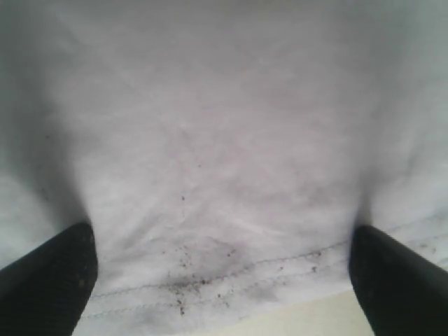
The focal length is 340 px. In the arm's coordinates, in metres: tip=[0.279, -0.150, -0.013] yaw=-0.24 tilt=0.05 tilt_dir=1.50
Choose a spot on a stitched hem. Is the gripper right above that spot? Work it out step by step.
Stitched hem: at (231, 276)
Where the gripper would land: (221, 246)
Offset right in the image ~ 0.004 m
Offset up in the image ~ -0.010 m
Image right, in the arm's axes = (cos(yaw), sin(yaw)) = (cos(-0.24), sin(-0.24)) = (0.971, -0.238)
Image up, in the arm's axes = (-sin(yaw), cos(yaw)) = (0.238, 0.971)
Move = offset right * image right + offset up * image up = 0.004 * (0.971, -0.238) + (-0.010) * (0.238, 0.971) = (0.002, -0.011) m
Goal = tip + move = (0.279, -0.150) + (0.002, -0.011) = (0.281, -0.161) m
Distance to move = sqrt(0.002**2 + (-0.011)**2) = 0.011 m
Lined up (within 0.02 m)? 0.011 < 0.02, so yes
